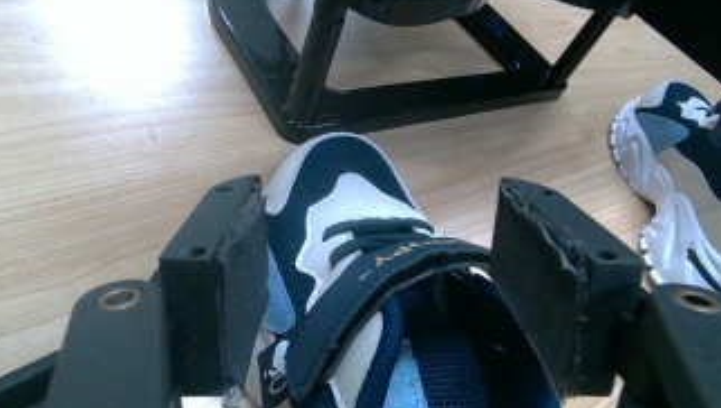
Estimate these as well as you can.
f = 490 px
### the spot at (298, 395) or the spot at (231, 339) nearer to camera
Between the spot at (298, 395) and the spot at (231, 339), the lens is nearest to the spot at (231, 339).

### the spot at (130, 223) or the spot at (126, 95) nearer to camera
Between the spot at (130, 223) and the spot at (126, 95), the lens is nearest to the spot at (130, 223).

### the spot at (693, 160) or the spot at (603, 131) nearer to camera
Between the spot at (693, 160) and the spot at (603, 131), the lens is nearest to the spot at (693, 160).

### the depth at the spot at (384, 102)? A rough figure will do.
The distance between the lens and the spot at (384, 102) is 13 in.

